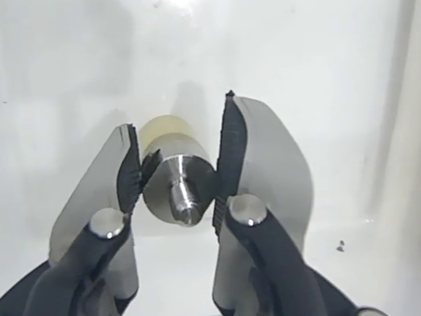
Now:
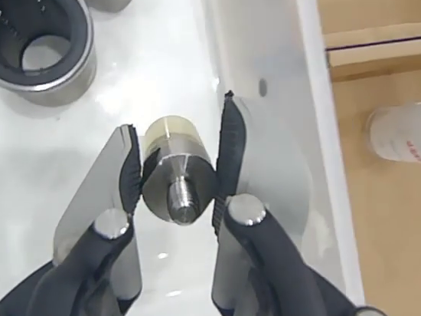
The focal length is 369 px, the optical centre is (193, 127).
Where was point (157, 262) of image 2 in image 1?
hidden
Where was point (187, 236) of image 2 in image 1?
[308, 158]
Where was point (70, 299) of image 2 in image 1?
on the gripper
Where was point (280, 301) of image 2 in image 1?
on the gripper
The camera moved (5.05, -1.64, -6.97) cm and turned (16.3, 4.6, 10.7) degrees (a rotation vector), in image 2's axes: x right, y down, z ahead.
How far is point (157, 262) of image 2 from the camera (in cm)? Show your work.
In image 1: hidden, so can't triangulate
Depth ≈ 23.0 cm
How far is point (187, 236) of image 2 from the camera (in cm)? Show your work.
In image 1: (308, 158)
Lens distortion: small
Corrected for the turn = (308, 158) rotated by (-16.3, -4.6, -10.7) degrees = (296, 246)
Shift in x = 296 - 187 = 109 px
Pixels from centre = 296 - 193 = 103 px
Depth = (focal length × move right - pixels from centre × move ahead) / shift = (369 × 5.05 - 103 × (-6.97)) / 109 = (1863.45 - (-717.91)) / 109 = 2581.36 / 109 = 23.7 cm
